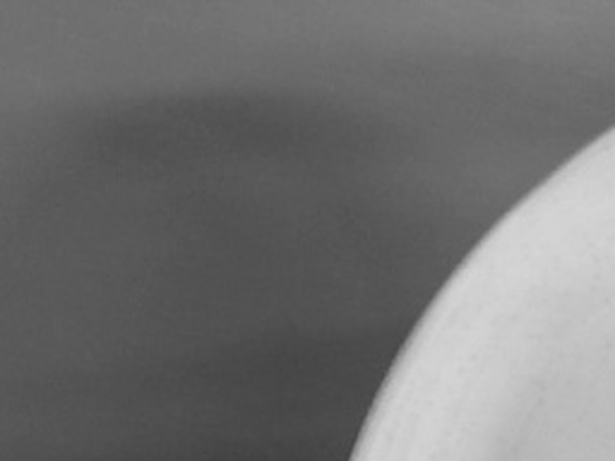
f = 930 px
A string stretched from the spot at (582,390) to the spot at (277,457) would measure 17 cm.
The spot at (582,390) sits 18 cm from the camera.
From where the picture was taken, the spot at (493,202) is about 33 cm away.
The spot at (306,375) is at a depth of 32 cm.
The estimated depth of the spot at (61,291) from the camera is 30 cm.
